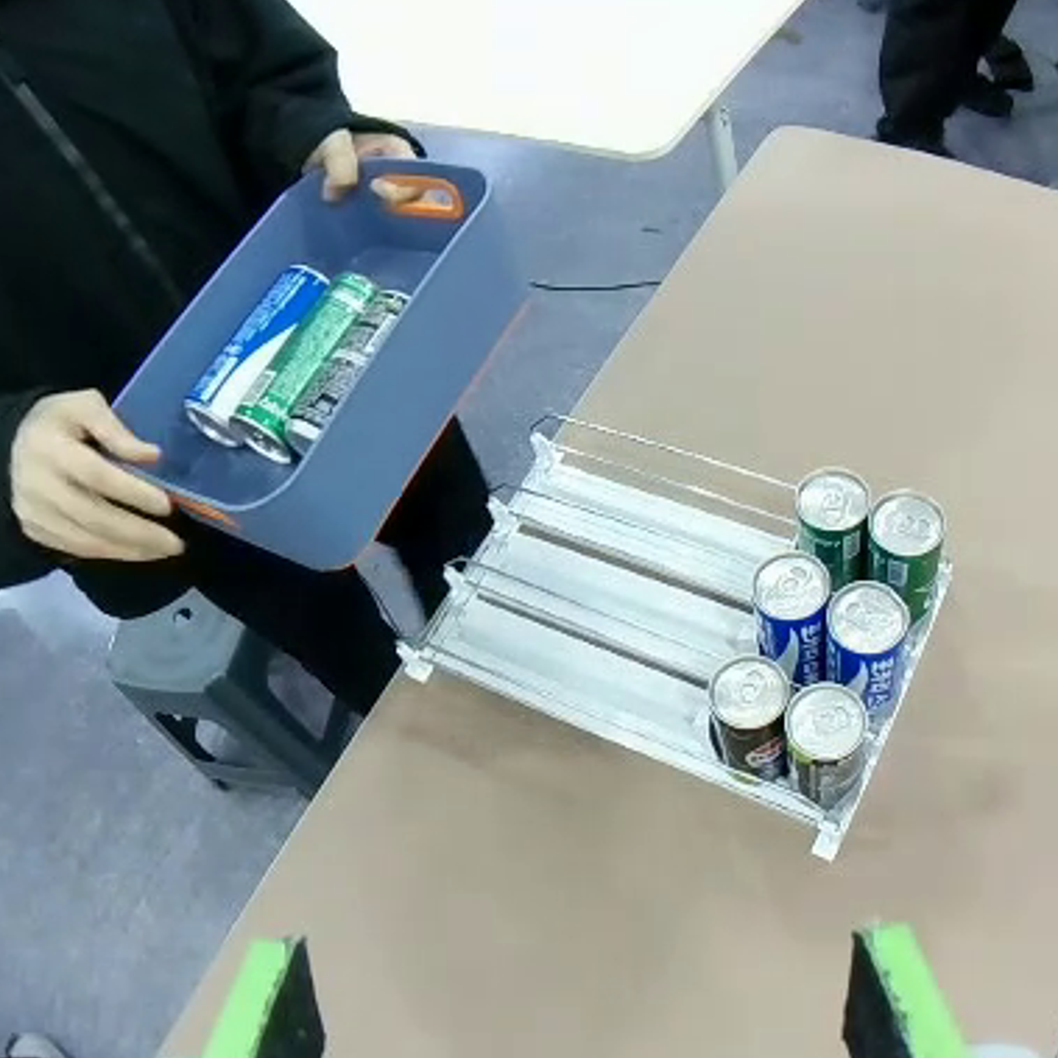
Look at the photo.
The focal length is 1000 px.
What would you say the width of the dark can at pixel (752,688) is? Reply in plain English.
The real-world width of the dark can at pixel (752,688) is close to 4.4cm.
